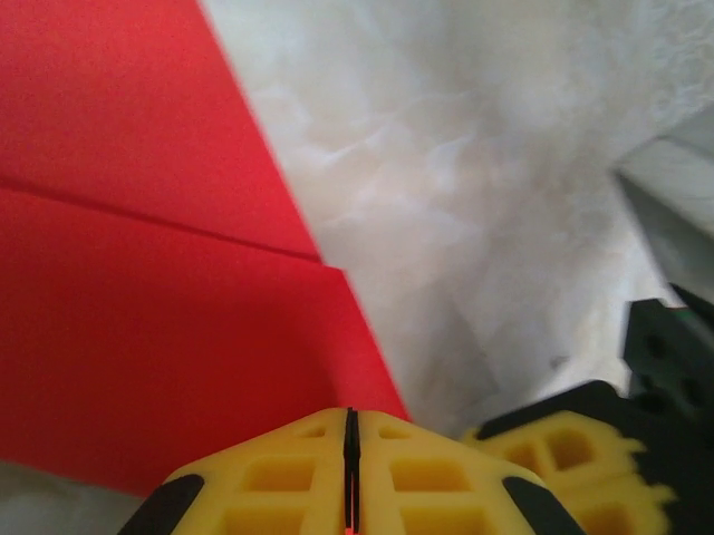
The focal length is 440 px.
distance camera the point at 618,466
3.8 in
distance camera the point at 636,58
8.6 in
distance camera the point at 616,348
8.7 in
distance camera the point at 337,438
3.0 in
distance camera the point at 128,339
2.9 in
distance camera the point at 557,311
6.9 in
